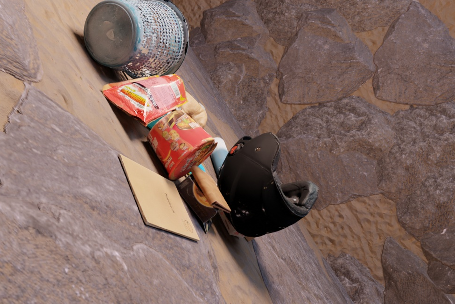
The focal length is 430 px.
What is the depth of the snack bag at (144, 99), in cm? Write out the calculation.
Opposite edges: (104, 96), (183, 82)
Actual span ≈ 18.3 cm
Span in pixels = √((183 - 104)² + (96 - 82)²) = 80 px
Distance = focal length · actual span / span in pixels = 430 · 18.3 / 80 = 98.4 cm
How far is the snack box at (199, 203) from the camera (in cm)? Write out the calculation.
Opposite edges: (177, 183), (208, 230)
Actual span ≈ 13.2 cm
Span in pixels = √((208 - 177)² + (230 - 183)²) = 56 px
Distance = focal length · actual span / span in pixels = 430 · 13.2 / 56 = 101.4 cm
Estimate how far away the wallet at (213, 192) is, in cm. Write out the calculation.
Opposite edges: (195, 165), (225, 212)
Actual span ≈ 12.6 cm
Span in pixels = √((225 - 195)² + (212 - 165)²) = 56 px
Distance = focal length · actual span / span in pixels = 430 · 12.6 / 56 = 96.8 cm
